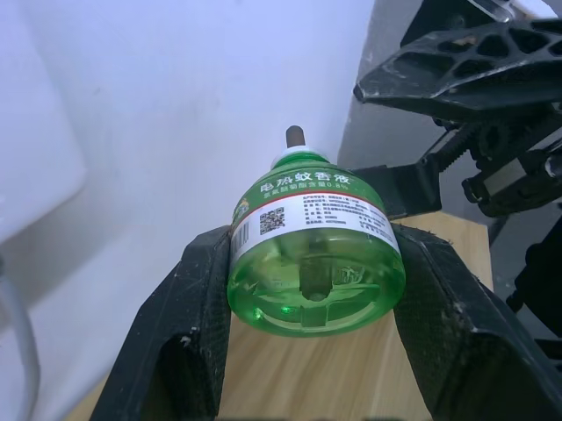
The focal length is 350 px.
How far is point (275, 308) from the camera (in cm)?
8.3
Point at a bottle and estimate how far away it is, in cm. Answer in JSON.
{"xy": [316, 254], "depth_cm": 7.2}
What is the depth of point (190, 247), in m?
0.081
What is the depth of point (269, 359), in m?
0.302
